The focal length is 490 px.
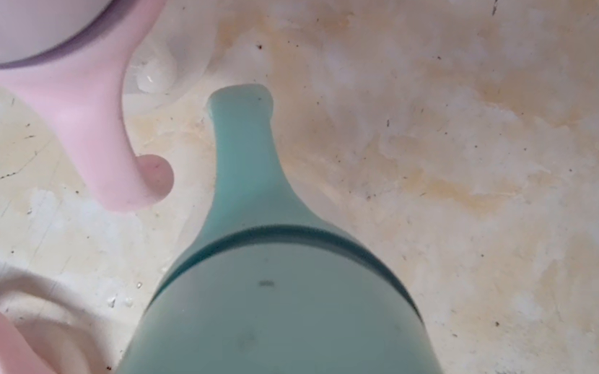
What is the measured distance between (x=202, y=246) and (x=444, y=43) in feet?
0.601

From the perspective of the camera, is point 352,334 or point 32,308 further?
point 32,308

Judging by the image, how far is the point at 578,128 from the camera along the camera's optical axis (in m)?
0.255

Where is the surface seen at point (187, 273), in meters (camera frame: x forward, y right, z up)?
(0.098, -0.023, -0.016)

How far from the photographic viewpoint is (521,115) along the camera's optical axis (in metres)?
0.251

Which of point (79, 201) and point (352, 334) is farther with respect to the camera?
point (79, 201)

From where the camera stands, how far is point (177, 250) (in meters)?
0.237

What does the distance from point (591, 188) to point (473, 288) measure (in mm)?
78

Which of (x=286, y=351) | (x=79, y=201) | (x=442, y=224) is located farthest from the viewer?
(x=442, y=224)

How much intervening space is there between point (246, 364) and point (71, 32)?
0.227 feet

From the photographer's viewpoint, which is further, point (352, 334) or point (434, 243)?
point (434, 243)

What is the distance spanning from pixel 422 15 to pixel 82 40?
18.5cm

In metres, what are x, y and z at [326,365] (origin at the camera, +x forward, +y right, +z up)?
(0.077, 0.004, -0.026)

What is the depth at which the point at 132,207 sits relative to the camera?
0.476 ft

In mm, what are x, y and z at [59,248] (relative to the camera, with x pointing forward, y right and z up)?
(230, -117, -27)

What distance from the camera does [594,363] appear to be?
26.5cm

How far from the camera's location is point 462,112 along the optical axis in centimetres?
24.7

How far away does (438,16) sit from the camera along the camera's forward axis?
24.3 cm

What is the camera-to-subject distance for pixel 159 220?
9.26 inches

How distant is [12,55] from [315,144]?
16.1 cm

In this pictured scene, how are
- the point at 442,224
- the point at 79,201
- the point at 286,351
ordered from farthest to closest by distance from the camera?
the point at 442,224, the point at 79,201, the point at 286,351

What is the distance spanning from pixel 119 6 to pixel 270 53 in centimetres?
13.9

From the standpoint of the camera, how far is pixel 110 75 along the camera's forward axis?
116 mm
